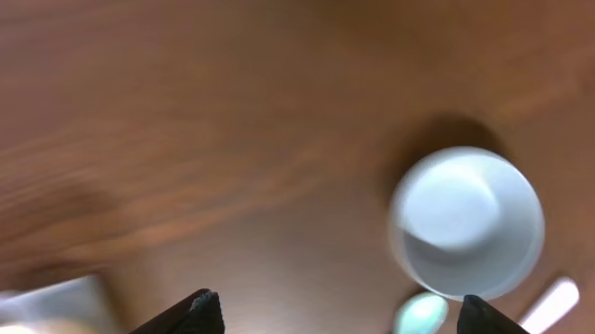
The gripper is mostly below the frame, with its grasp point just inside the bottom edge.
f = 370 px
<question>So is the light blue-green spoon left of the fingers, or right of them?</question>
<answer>right</answer>
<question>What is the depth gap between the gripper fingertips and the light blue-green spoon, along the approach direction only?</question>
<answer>approximately 18.6 centimetres</answer>
